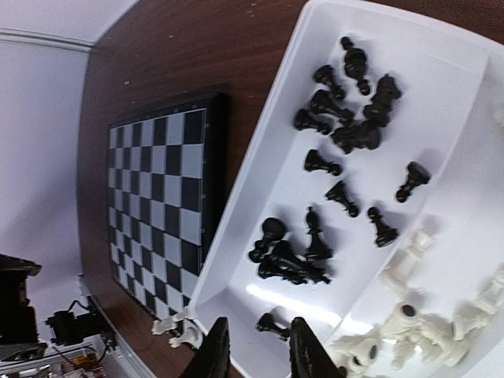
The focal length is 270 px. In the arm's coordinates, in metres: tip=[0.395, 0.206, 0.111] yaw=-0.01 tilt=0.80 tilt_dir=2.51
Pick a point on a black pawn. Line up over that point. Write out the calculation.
Black pawn: pixel (387, 234)
Going straight down, the gripper lands at: (351, 269)
Error right in the image ~ 0.026 m
Error up in the image ~ 0.027 m
Image right, in the arm's axes = (cos(yaw), sin(yaw)) = (cos(-0.01), sin(-0.01)) = (1.000, -0.010)
Image up, in the arm's axes = (-sin(yaw), cos(yaw)) = (0.010, 1.000)
Move = error right * image right + error up * image up = 0.026 * (1.000, -0.010) + 0.027 * (0.010, 1.000) = (0.026, 0.027) m
New position = tip + move = (0.395, 0.206) + (0.026, 0.027) = (0.421, 0.233) m
Distance to move = sqrt(0.026**2 + 0.027**2) = 0.037 m
Already lined up (within 0.02 m)? 0.037 >= 0.02, so no
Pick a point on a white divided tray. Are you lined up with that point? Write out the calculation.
White divided tray: pixel (446, 68)
Going straight down, the gripper lands at: (351, 269)
Error right in the image ~ 0.070 m
Error up in the image ~ 0.122 m
Image right, in the arm's axes = (cos(yaw), sin(yaw)) = (cos(-0.01), sin(-0.01)) = (1.000, -0.010)
Image up, in the arm's axes = (-sin(yaw), cos(yaw)) = (0.010, 1.000)
Move = error right * image right + error up * image up = 0.070 * (1.000, -0.010) + 0.122 * (0.010, 1.000) = (0.071, 0.121) m
New position = tip + move = (0.395, 0.206) + (0.071, 0.121) = (0.466, 0.327) m
Distance to move = sqrt(0.071**2 + 0.121**2) = 0.140 m
Lined up (within 0.02 m)? 0.140 >= 0.02, so no
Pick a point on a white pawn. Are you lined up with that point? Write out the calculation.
White pawn: pixel (394, 276)
Going straight down, the gripper lands at: (351, 269)
Error right in the image ~ 0.032 m
Error up in the image ~ 0.003 m
Image right, in the arm's axes = (cos(yaw), sin(yaw)) = (cos(-0.01), sin(-0.01)) = (1.000, -0.010)
Image up, in the arm's axes = (-sin(yaw), cos(yaw)) = (0.010, 1.000)
Move = error right * image right + error up * image up = 0.032 * (1.000, -0.010) + 0.003 * (0.010, 1.000) = (0.032, 0.003) m
New position = tip + move = (0.395, 0.206) + (0.032, 0.003) = (0.427, 0.209) m
Distance to move = sqrt(0.032**2 + 0.003**2) = 0.032 m
Lined up (within 0.02 m)? 0.032 >= 0.02, so no
